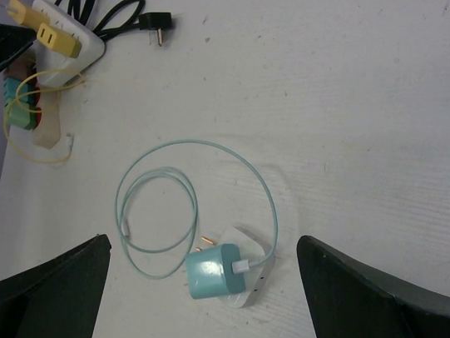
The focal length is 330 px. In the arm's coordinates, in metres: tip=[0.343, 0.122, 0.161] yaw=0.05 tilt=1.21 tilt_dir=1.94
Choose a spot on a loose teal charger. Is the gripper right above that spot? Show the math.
Loose teal charger: at (220, 272)
Spot straight below the gripper: (322, 257)
Error right in the image: about -0.068 m
Error up in the image: about -0.012 m
Image right, in the arm's axes = (cos(yaw), sin(yaw)) = (cos(0.05), sin(0.05)) = (0.999, 0.050)
Image up, in the arm's axes = (-sin(yaw), cos(yaw)) = (-0.050, 0.999)
Move = error right * image right + error up * image up = -0.068 * (0.999, 0.050) + (-0.012) * (-0.050, 0.999) = (-0.067, -0.015) m
Target = tip + move = (0.343, 0.122) + (-0.067, -0.015) = (0.276, 0.107) m
Distance to move = sqrt((-0.067)^2 + (-0.015)^2) = 0.069 m
Lined up (within 0.02 m)? 0.069 >= 0.02, so no
